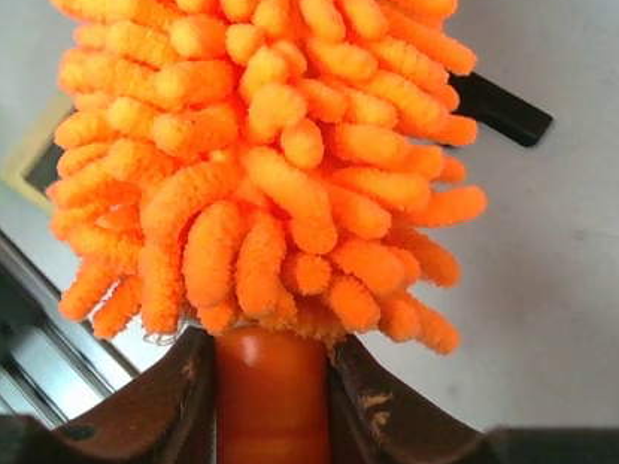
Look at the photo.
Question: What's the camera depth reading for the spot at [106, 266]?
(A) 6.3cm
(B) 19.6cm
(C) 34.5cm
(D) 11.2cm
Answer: D

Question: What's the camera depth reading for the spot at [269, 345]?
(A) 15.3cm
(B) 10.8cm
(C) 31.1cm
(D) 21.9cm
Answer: B

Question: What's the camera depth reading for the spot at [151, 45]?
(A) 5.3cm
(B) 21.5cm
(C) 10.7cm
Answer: C

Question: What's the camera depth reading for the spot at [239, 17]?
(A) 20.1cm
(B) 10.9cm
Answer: B

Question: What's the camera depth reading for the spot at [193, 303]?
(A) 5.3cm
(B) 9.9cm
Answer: B

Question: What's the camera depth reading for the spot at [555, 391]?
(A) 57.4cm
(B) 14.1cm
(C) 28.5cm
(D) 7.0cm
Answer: C

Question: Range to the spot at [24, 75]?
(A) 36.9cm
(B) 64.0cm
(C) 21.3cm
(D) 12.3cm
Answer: A

